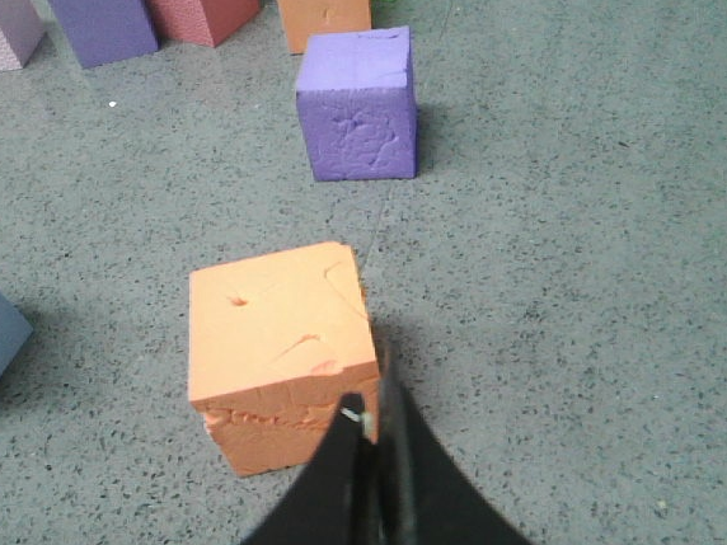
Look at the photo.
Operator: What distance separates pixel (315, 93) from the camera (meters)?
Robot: 0.318 m
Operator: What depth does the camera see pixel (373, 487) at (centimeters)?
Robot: 9.2 cm
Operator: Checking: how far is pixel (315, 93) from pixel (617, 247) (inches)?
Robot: 6.6 in
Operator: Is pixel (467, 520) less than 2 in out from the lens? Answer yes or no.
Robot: no
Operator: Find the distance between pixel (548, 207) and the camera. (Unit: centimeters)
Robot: 32.7 cm
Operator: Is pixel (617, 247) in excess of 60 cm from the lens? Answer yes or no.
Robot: no
